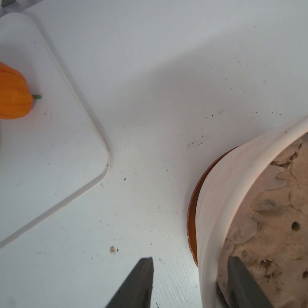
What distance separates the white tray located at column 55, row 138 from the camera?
0.275 m

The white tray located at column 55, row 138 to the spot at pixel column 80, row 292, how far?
0.211 m

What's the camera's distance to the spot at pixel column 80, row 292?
0.252 m

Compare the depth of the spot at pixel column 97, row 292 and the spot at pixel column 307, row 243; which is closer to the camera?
The spot at pixel column 307, row 243

